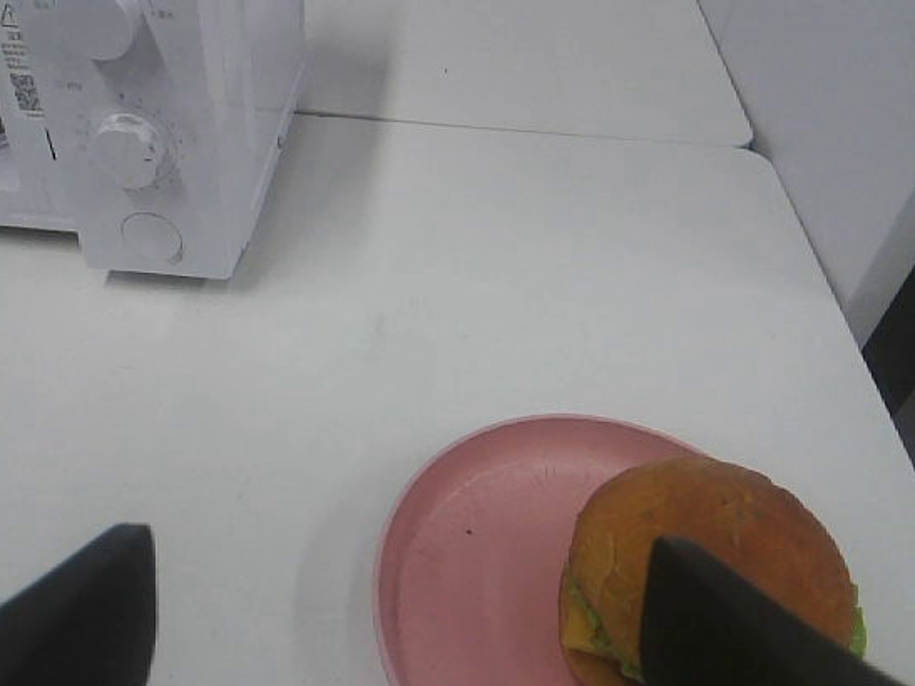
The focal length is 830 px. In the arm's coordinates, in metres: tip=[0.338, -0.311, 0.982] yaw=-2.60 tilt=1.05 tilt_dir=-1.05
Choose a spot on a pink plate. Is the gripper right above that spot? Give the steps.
Pink plate: at (479, 601)
Where the gripper would land: below the picture
Offset right in the picture ≈ 0.050 m
Offset up in the picture ≈ 0.109 m
Picture right, in the arm's axes = (cos(yaw), sin(yaw)) = (cos(-2.60), sin(-2.60)) = (-0.857, -0.516)
Picture up, in the arm's axes = (-sin(yaw), cos(yaw)) = (0.516, -0.857)
Move = offset right × picture right + offset up × picture up = 0.050 × (-0.857, -0.516) + 0.109 × (0.516, -0.857) = (0.013, -0.119) m
Target = tip + move = (0.338, -0.311) + (0.013, -0.119) = (0.351, -0.430) m
Distance to move = √(0.013² + (-0.119)²) = 0.120 m
Lined up (within 0.02 m)? 0.120 ≥ 0.02, so no
